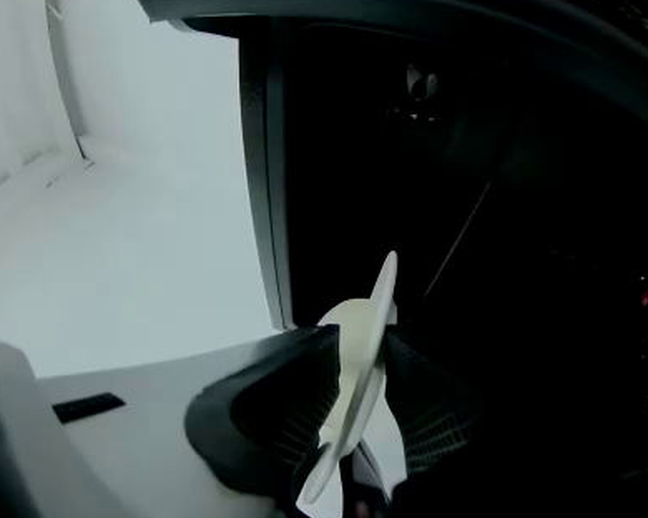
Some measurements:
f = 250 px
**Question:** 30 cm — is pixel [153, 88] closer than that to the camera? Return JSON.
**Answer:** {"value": false}

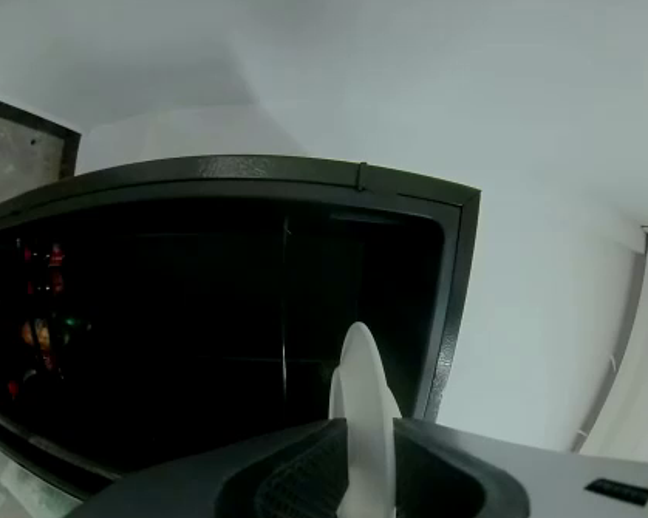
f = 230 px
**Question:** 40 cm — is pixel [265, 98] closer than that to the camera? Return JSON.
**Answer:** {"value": false}

